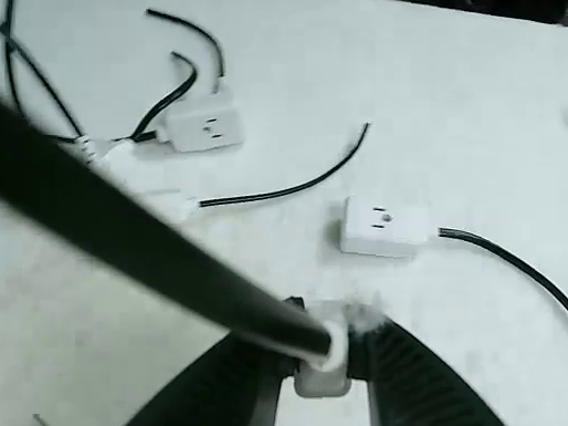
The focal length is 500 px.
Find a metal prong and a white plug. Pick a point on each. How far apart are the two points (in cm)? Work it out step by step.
Metal prong: pixel (44, 424), depth ≈ 23.8 cm
White plug: pixel (378, 227), depth ≈ 28.3 cm
Difference across the image ≈ 18.8 cm
Depth difference = 28.3 - 23.8 = 4.5 cm
Distance = √(difference across the image² + depth difference²) = √(18.8² + 4.5²) = 19.3 cm
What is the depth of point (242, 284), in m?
0.079
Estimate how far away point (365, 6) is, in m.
0.432
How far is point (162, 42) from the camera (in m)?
0.394
